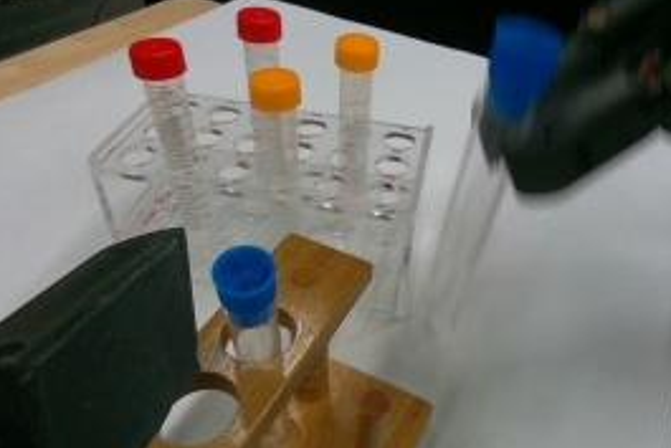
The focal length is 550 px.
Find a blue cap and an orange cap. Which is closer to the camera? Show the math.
Blue cap: pixel (241, 269), depth: about 14.4 cm
Orange cap: pixel (272, 82), depth: about 22.1 cm
Comparison: 14.4 < 22.1
Answer: blue cap
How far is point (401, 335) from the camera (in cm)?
28.3
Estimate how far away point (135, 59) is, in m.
0.219
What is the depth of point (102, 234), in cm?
31.9
